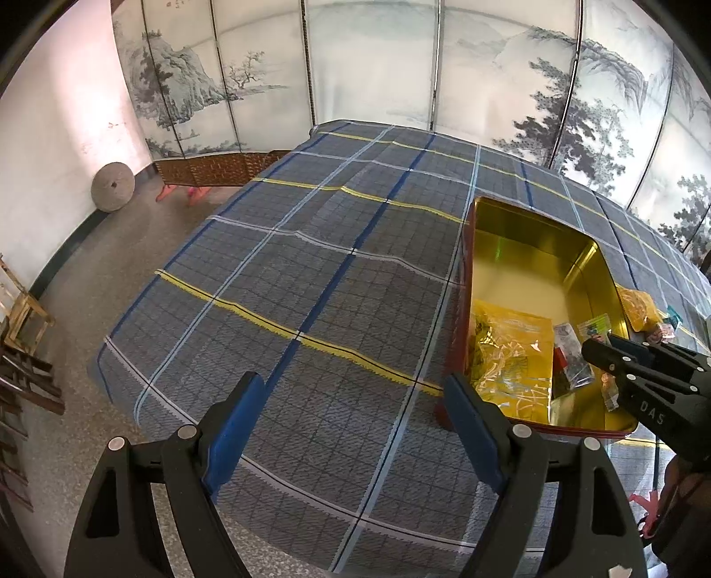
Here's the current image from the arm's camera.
[INFO] sensor-to-spot at x=347, y=131 distance: 20.4 in.
[INFO] sensor-to-spot at x=289, y=521 distance: 5.2 in.
[INFO] sensor-to-spot at x=466, y=435 distance: 3.2 in.
[INFO] sensor-to-spot at x=290, y=144 distance: 44.3 in.
[INFO] sensor-to-spot at x=502, y=93 distance: 25.3 in.
[INFO] sensor-to-spot at x=279, y=258 distance: 10.9 in.
[INFO] est. distance the spot at x=345, y=418 to the spot at x=466, y=435: 4.5 in.
[INFO] the spot at x=502, y=93 to the spot at x=279, y=258 dist: 38.7 in.
